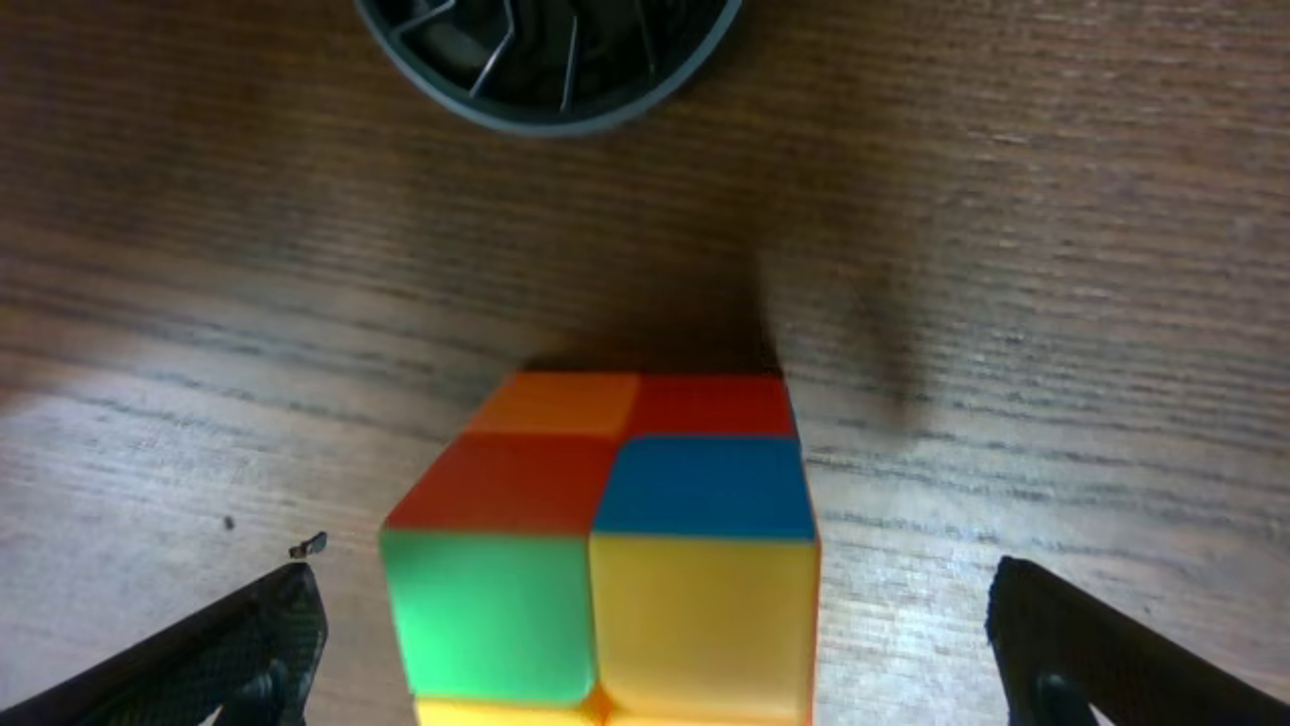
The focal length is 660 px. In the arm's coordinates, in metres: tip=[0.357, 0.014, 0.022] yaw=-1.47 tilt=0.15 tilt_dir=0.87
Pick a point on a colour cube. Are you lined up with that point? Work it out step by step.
Colour cube: pixel (601, 543)
Going straight down, the gripper lands at: (637, 600)
Gap right in the image ~ -0.002 m
Gap up in the image ~ 0.021 m
Image right, in the arm's axes = (cos(yaw), sin(yaw)) = (cos(-1.47), sin(-1.47)) = (0.101, -0.995)
Image up, in the arm's axes = (-sin(yaw), cos(yaw)) = (0.995, 0.101)
Move = gap right * image right + gap up * image up = -0.002 * (0.101, -0.995) + 0.021 * (0.995, 0.101) = (0.021, 0.004) m
New position = tip + move = (0.357, 0.014) + (0.021, 0.004) = (0.378, 0.018) m
Distance to move = sqrt(0.021**2 + 0.004**2) = 0.021 m
Lined up (within 0.02 m)? 0.021 >= 0.02, so no
